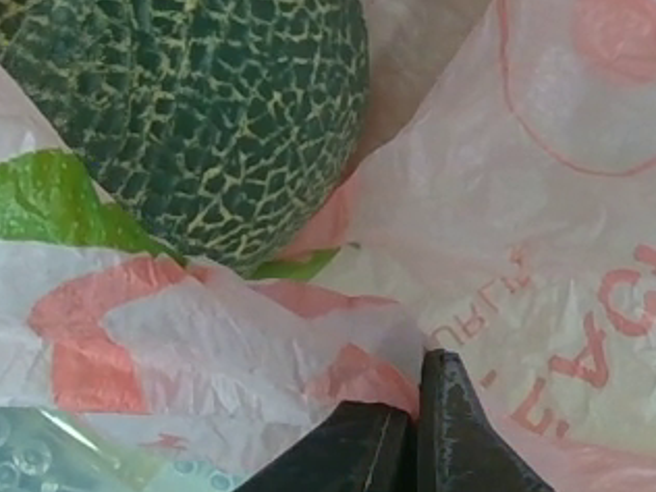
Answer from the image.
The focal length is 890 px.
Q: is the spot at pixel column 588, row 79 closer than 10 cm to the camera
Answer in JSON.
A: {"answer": false}
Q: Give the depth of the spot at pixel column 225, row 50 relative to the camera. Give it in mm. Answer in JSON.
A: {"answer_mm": 161}
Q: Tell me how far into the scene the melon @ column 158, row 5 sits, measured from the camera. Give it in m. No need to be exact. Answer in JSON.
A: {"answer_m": 0.15}
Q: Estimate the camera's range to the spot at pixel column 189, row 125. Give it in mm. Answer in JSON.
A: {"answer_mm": 160}
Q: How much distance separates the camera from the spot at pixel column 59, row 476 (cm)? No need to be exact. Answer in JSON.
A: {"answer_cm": 32}
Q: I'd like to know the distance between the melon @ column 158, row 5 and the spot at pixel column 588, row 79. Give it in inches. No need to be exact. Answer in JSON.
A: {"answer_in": 4}
